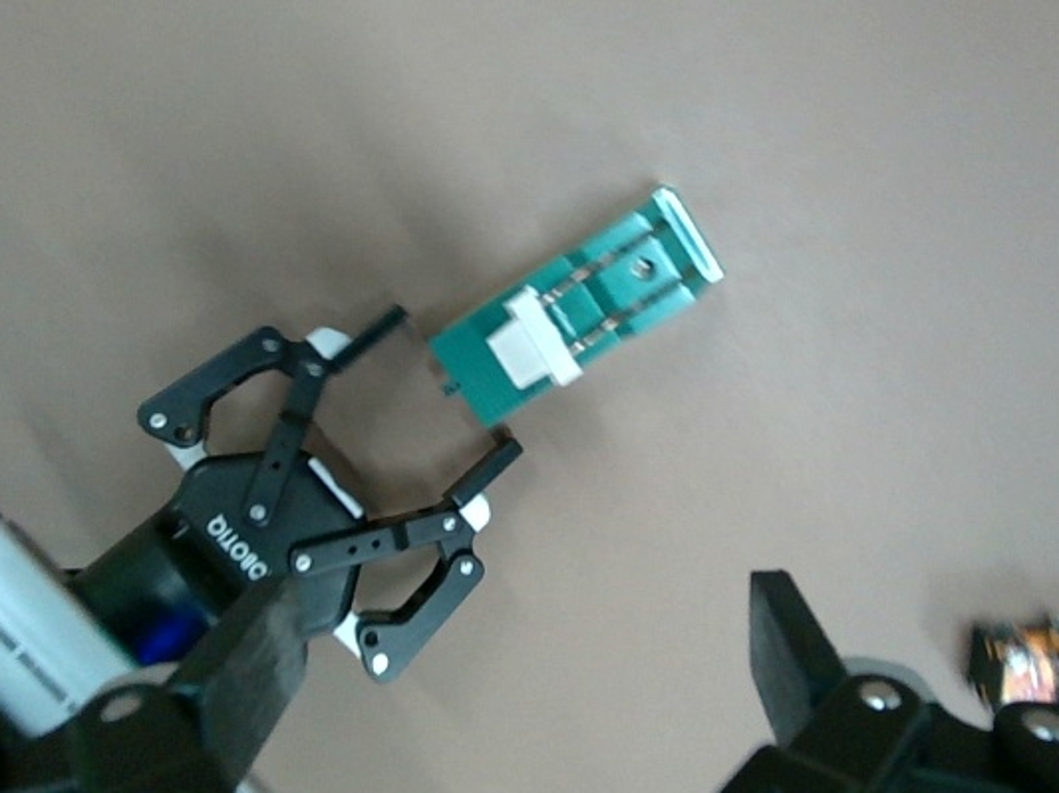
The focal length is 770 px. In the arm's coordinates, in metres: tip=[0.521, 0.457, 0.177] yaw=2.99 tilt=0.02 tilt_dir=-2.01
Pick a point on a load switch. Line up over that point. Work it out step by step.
Load switch: at (573, 309)
Going straight down, the gripper lands at: (543, 415)
Offset right in the picture ≈ 0.014 m
Offset up in the picture ≈ 0.051 m
Picture right, in the arm's axes = (cos(yaw), sin(yaw)) = (cos(2.99), sin(2.99)) = (-0.989, 0.151)
Picture up, in the arm's axes = (-sin(yaw), cos(yaw)) = (-0.151, -0.989)
Move = offset right × picture right + offset up × picture up = 0.014 × (-0.989, 0.151) + 0.051 × (-0.151, -0.989) = (-0.022, -0.048) m
New position = tip + move = (0.521, 0.457) + (-0.022, -0.048) = (0.499, 0.409) m
Length of the move = √((-0.022)² + (-0.048)²) = 0.053 m
Lined up to begin with (within 0.02 m)? 0.053 ≥ 0.02, so no
